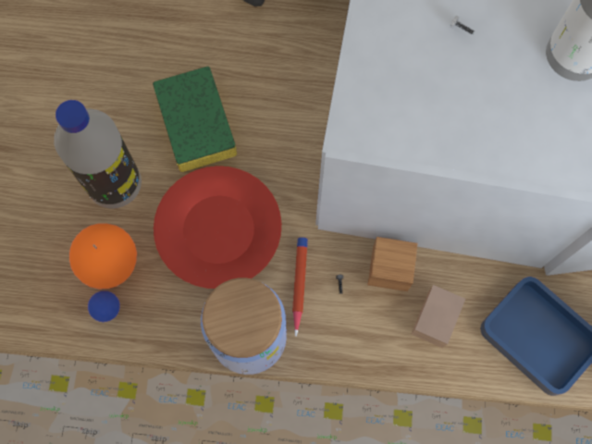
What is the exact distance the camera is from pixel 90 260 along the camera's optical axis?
86.1cm

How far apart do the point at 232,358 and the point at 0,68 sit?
50.0 cm

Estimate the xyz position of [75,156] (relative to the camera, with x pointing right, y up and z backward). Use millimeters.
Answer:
(-224, 66, -810)

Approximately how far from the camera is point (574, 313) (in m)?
0.890

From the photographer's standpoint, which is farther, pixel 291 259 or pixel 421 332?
pixel 291 259

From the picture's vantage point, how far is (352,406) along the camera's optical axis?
175.3 centimetres

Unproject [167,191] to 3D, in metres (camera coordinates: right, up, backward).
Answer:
(-0.151, 0.035, -0.936)

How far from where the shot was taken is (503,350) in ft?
2.895

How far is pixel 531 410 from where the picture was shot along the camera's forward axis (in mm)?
1752

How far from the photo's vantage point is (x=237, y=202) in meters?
0.947

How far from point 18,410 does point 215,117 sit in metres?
1.093

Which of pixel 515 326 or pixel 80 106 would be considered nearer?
pixel 80 106

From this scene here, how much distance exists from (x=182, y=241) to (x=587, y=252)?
0.448 meters

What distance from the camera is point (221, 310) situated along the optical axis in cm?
78.2

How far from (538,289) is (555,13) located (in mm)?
311

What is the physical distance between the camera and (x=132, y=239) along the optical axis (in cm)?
93.7
